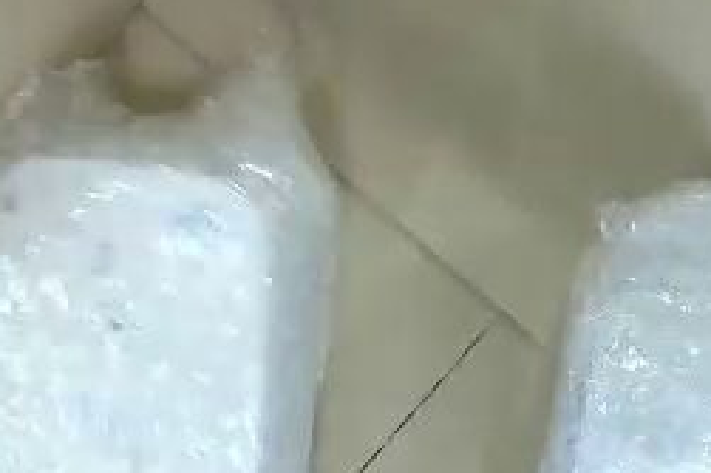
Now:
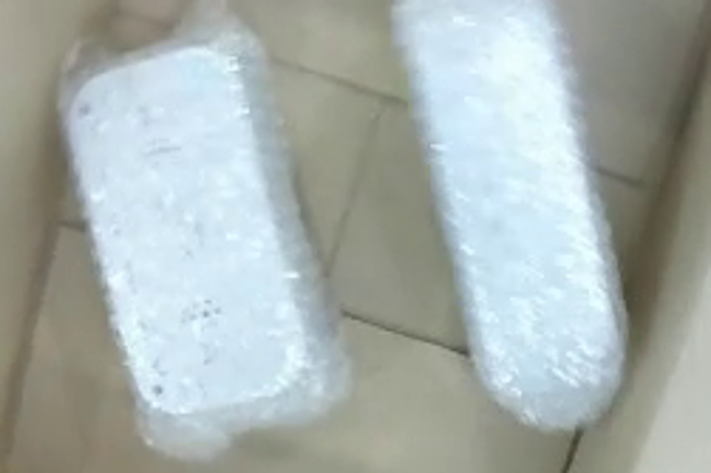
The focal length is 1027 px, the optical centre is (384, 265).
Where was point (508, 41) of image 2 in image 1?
out of view
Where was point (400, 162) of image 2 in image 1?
[483, 418]
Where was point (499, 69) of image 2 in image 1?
out of view
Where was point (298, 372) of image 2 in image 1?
out of view
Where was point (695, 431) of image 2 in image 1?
out of view
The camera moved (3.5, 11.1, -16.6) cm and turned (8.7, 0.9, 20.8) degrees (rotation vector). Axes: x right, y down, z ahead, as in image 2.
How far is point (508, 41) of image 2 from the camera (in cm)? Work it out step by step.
Same point in image 1: out of view, so can't triangulate
Estimated depth ≈ 34.0 cm
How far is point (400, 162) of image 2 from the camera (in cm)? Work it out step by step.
Same point in image 1: (483, 418)
Lens distortion: small
Corrected for the turn = (483, 418) rotated by (-8.7, -0.9, -20.8) degrees = (548, 534)
Shift in y = 534 − 162 = 372 px
Pixels from centre = 534 − 265 = 269 px
Depth = (focal length × move down − pixels from centre × move ahead) / shift = (1027 × 11.1 − 269 × (-16.6)) / 372 = (11399.7 − (-4465.4)) / 372 = 15865.1 / 372 = 42.6 cm
